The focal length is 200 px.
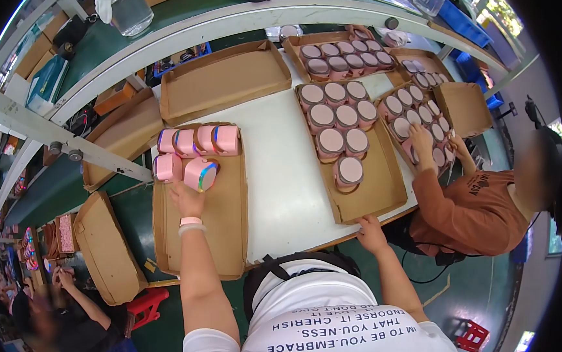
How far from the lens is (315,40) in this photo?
791mm

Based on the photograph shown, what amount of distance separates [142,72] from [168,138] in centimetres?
52.8

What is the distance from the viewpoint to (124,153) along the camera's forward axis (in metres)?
0.574

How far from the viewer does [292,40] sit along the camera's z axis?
29.46 inches

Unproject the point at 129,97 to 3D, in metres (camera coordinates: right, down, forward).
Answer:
(-0.641, -0.358, 0.632)

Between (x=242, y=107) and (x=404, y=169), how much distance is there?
2.195 ft

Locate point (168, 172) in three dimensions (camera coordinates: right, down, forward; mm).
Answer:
(-356, -16, 560)

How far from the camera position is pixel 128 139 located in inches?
23.27

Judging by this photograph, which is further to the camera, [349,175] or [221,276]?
[349,175]

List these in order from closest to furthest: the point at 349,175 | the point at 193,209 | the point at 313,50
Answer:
1. the point at 193,209
2. the point at 349,175
3. the point at 313,50

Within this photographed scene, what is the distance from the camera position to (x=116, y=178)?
1.992ft

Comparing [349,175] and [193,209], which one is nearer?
[193,209]

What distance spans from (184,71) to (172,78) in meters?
0.065

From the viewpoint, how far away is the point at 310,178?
673mm

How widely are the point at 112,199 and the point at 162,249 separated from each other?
0.358 m

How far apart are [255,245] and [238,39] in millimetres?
968

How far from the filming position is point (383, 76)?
2.568 feet

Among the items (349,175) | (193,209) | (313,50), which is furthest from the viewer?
(313,50)

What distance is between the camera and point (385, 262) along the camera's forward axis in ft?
1.382

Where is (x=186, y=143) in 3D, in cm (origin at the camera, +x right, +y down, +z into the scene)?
(-30.3, -11.0, 59.0)

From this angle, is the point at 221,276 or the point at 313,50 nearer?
the point at 221,276

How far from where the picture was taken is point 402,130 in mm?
645

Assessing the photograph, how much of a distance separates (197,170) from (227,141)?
0.128m
